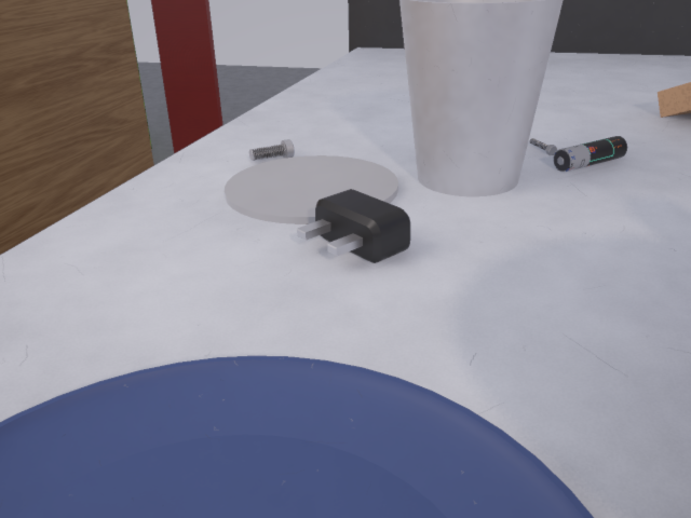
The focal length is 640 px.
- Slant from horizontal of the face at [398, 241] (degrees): 89°
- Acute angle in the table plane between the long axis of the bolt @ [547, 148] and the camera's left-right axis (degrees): 71°
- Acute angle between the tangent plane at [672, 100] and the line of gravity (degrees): 0°
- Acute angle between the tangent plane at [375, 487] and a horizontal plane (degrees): 0°
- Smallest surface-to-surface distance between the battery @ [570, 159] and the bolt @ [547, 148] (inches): 0.7 inches
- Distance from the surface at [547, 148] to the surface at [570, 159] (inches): 1.5 inches
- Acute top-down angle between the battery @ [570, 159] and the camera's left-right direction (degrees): 30°
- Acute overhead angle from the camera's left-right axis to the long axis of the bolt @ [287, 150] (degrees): 26°
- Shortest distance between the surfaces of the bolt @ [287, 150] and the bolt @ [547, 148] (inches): 6.3 inches
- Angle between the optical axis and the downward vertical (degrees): 63°
